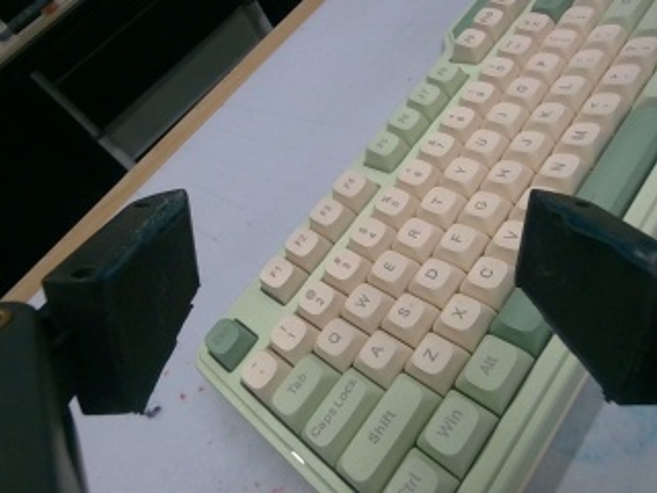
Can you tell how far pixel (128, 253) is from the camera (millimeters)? 77 millimeters.
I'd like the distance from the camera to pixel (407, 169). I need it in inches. 8.4 inches.
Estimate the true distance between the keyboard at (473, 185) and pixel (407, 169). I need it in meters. 0.032 meters.
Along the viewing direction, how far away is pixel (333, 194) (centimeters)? 22.4 centimeters.
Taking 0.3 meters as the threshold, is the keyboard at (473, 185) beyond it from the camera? No.
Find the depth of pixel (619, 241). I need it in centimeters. 7.7 centimeters.
